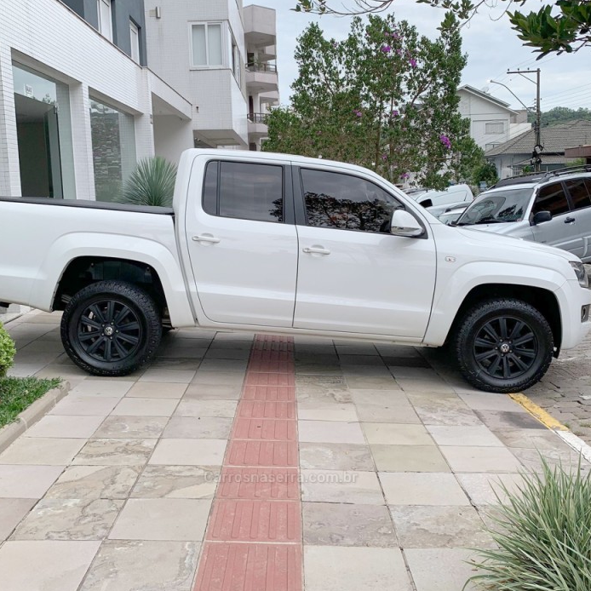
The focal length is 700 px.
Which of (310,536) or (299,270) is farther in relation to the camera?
(299,270)

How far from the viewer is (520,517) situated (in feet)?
10.1

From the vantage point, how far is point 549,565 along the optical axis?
9.26 feet

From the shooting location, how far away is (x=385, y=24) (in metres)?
19.4

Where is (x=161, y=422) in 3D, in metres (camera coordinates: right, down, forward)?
(-1.02, 0.96, 5.30)

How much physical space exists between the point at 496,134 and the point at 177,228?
234 ft

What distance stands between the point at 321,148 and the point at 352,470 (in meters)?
18.1

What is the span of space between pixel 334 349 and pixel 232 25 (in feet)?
60.1

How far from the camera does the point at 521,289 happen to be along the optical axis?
6.46 meters

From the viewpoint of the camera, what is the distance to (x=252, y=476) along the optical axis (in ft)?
14.3

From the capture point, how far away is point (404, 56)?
770 inches

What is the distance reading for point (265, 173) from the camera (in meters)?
6.46

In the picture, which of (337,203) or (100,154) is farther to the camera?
(100,154)

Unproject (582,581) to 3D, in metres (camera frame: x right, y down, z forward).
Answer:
(1.07, 1.07, 2.66)

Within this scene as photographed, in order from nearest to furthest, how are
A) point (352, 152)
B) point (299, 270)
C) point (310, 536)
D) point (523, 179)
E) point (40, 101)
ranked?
point (310, 536), point (299, 270), point (40, 101), point (523, 179), point (352, 152)

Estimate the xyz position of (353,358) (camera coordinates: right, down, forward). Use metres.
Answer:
(0.63, 0.68, 7.60)

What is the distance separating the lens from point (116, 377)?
21.3 ft

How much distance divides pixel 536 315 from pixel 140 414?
11.7 feet

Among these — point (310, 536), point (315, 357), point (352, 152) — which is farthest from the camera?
point (352, 152)

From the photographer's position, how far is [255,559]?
339 centimetres

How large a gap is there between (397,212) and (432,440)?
2.03m

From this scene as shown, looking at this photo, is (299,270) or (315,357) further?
(315,357)

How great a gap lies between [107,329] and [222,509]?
296 cm
